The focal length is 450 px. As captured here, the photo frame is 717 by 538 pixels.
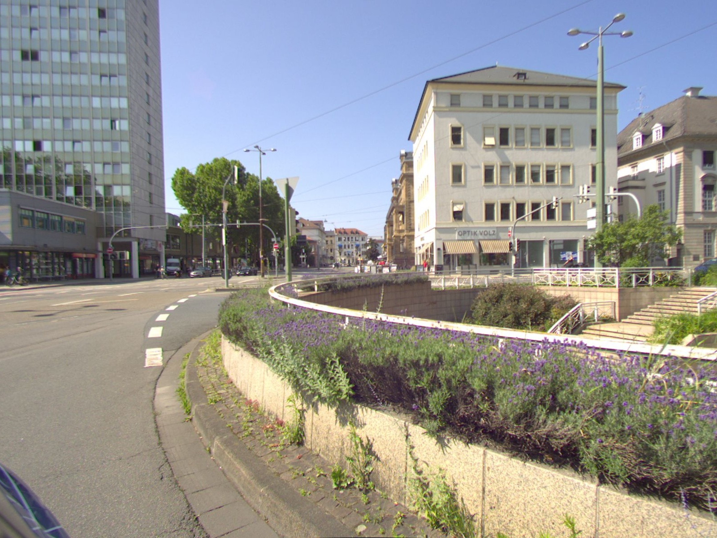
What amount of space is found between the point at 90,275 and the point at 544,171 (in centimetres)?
5651

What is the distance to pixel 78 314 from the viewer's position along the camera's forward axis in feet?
47.0

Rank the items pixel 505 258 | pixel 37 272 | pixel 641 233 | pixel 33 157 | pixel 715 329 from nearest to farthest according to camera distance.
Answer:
pixel 715 329 → pixel 641 233 → pixel 505 258 → pixel 37 272 → pixel 33 157

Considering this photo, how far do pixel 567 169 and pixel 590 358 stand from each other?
109 ft

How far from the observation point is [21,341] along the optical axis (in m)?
9.32

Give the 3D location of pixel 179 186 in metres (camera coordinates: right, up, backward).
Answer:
(-31.05, 14.01, -78.82)

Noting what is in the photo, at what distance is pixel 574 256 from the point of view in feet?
147

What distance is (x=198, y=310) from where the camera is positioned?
15296 mm

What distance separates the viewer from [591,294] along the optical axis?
21.1 metres

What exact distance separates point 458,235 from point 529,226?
7.39 metres

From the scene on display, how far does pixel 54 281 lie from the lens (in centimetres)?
5088

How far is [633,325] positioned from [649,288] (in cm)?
212

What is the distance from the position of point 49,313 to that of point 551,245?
42.4 meters

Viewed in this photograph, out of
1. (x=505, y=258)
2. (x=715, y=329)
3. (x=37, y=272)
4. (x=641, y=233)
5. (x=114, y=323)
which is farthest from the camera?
(x=37, y=272)

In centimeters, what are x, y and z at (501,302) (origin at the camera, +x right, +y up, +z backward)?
(653, -148, -2018)

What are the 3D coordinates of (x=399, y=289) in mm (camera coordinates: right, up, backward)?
(1788, -870, -19492)

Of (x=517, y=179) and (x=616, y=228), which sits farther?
(x=517, y=179)

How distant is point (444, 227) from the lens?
4376cm

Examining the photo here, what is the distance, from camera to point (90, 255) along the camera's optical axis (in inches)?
2248

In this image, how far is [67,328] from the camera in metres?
11.3

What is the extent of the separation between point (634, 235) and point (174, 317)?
19713mm

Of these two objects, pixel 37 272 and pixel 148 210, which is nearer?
pixel 37 272

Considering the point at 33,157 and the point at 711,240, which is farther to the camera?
the point at 33,157
